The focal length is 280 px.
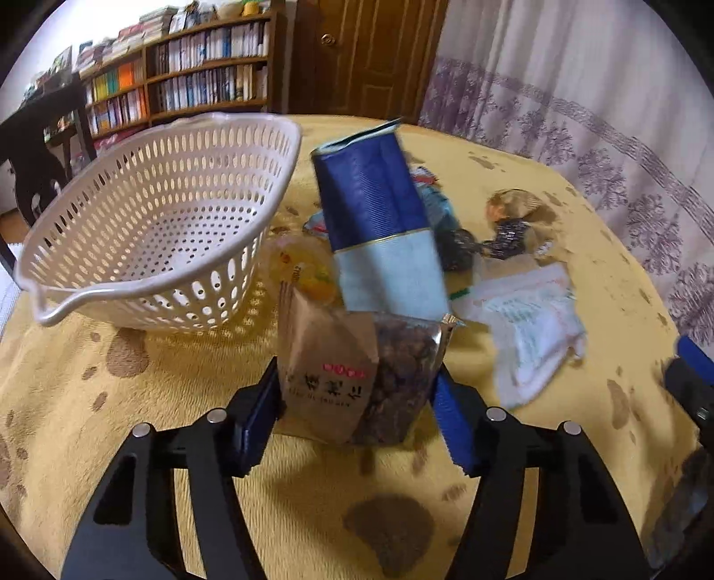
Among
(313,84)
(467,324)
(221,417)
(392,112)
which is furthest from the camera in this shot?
(392,112)

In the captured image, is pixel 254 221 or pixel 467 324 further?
pixel 467 324

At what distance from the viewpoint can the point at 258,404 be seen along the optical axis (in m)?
0.079

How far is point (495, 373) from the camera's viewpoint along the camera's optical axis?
0.463 ft

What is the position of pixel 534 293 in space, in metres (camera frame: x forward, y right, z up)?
(0.154, 0.119, -0.001)

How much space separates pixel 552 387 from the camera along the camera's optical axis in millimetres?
140

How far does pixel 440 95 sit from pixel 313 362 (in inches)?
57.26

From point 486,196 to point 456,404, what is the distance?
282 millimetres

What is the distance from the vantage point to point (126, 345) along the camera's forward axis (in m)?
0.116

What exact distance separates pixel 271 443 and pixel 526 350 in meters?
0.152

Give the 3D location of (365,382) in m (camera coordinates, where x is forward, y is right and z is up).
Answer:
(0.092, 0.004, -0.031)

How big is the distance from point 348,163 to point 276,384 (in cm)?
11.9

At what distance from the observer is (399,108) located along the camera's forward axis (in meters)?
1.374

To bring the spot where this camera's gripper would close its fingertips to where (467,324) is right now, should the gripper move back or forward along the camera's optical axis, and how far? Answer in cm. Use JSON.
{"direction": "forward", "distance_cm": 3.4}

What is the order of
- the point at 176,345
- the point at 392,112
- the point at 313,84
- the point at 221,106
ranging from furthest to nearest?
the point at 392,112 > the point at 313,84 > the point at 221,106 > the point at 176,345

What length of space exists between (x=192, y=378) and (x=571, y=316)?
8.96 inches

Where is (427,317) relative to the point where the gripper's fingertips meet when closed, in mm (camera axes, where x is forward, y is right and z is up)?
(4, 37, 22)

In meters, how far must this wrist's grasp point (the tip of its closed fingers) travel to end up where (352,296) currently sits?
0.035

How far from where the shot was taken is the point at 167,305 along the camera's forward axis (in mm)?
85

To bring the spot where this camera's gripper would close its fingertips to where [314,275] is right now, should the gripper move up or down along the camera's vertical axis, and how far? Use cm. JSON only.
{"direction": "up", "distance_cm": 4.4}

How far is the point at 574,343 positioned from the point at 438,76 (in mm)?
1433

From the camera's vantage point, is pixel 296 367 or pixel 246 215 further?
pixel 246 215

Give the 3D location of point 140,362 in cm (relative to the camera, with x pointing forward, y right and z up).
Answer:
(11.2, -11.5, -3.8)

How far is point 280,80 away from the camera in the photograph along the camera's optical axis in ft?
3.802

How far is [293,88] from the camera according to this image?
4.127 ft

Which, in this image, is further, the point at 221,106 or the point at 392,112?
the point at 392,112

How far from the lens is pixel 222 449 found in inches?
2.42
